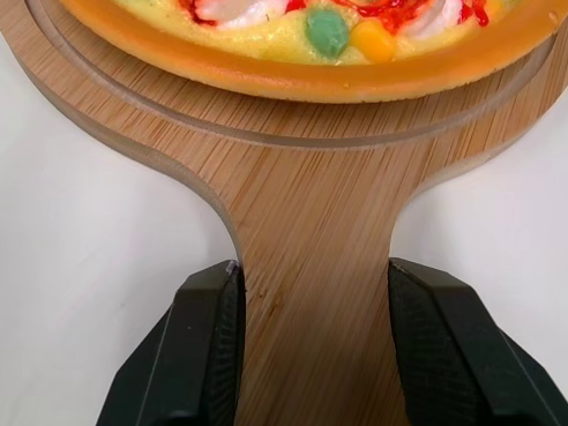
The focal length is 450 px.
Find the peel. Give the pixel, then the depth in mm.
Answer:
(311,300), 94 mm

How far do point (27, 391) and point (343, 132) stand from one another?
0.309 feet

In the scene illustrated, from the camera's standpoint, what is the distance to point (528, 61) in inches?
4.98

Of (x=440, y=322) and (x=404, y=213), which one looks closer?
(x=440, y=322)

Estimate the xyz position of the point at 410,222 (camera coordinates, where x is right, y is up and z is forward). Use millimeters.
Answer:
(34, -3, 124)

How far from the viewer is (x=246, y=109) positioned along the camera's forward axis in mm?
111

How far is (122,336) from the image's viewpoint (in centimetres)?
10.6

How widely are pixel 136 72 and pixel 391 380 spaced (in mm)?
94

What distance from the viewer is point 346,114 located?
0.368 ft

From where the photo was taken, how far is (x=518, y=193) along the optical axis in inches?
5.22

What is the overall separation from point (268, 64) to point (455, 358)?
73 mm

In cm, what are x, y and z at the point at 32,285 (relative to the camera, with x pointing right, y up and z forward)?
(-6.2, -1.8, 10.9)

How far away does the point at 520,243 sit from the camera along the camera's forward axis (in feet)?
0.409

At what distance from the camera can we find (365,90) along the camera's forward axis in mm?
103

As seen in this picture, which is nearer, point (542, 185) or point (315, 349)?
point (315, 349)

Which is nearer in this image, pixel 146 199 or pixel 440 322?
pixel 440 322

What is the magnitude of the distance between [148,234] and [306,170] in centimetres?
4.5

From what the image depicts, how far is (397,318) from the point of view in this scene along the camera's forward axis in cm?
8.9
